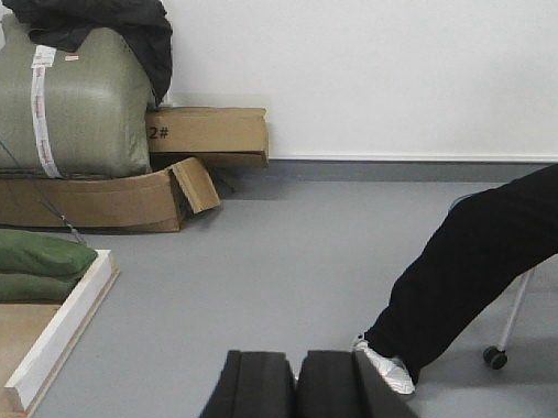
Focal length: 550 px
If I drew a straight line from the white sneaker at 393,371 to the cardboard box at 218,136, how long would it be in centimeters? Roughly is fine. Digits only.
128
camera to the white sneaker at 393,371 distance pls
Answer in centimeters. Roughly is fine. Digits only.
130
